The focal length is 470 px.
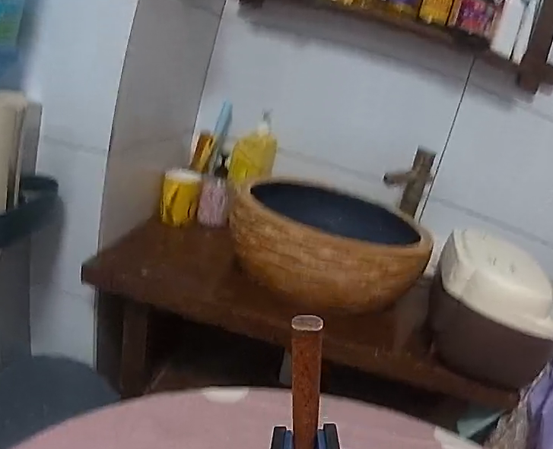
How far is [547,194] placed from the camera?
103.2 cm

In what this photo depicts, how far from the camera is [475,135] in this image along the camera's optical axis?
1036mm

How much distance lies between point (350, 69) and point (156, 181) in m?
0.51

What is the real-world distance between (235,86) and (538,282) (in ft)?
2.65

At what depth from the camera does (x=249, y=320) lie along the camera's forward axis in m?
0.74

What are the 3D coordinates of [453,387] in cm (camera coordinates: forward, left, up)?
(69.3, -29.2, -26.0)

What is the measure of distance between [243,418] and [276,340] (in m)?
0.24

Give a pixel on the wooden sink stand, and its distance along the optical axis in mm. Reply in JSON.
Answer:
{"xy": [182, 282], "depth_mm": 788}

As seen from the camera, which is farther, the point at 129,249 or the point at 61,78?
the point at 129,249

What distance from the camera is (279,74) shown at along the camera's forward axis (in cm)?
108.6

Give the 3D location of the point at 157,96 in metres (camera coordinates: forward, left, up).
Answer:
(0.893, 0.237, 0.264)

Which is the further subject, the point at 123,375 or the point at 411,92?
the point at 411,92

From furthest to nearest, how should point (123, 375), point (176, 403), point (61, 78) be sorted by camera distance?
point (123, 375)
point (61, 78)
point (176, 403)

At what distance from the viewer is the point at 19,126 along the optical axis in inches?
23.21

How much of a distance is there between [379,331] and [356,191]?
44.2 cm

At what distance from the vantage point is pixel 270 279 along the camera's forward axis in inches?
30.90

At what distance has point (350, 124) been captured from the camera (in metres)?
1.09

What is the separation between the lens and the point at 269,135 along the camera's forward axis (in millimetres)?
1094

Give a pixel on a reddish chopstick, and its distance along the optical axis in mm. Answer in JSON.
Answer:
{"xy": [306, 389], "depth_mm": 106}
